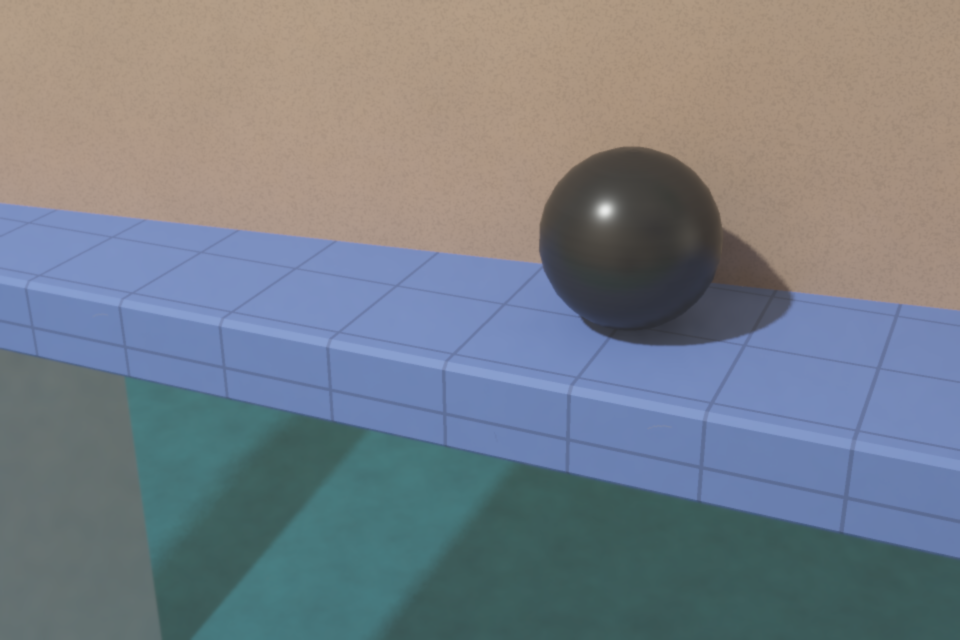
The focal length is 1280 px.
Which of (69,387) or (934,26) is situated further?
(69,387)

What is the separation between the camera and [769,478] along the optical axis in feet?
1.16

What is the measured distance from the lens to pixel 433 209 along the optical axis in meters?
0.46

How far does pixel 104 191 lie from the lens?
1.636 feet

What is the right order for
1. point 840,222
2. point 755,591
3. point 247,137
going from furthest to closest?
1. point 755,591
2. point 247,137
3. point 840,222

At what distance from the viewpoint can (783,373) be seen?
1.232 feet

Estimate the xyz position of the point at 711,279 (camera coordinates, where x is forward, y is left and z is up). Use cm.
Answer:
(38.9, -7.0, 1.2)

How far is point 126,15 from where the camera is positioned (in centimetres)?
46.4

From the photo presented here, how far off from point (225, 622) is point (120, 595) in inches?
7.56

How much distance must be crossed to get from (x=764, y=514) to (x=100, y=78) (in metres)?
0.29

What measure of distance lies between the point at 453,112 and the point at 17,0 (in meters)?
0.17

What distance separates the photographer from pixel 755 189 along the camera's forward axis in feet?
1.37

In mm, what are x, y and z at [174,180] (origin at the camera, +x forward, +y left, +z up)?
(487, 116, 53)

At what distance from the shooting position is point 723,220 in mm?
426

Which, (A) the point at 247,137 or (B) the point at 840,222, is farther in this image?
(A) the point at 247,137

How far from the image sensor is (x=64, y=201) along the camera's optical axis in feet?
1.66

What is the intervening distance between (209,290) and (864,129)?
8.69 inches

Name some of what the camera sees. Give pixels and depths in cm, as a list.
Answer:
- ball (630, 238): 36.8 cm
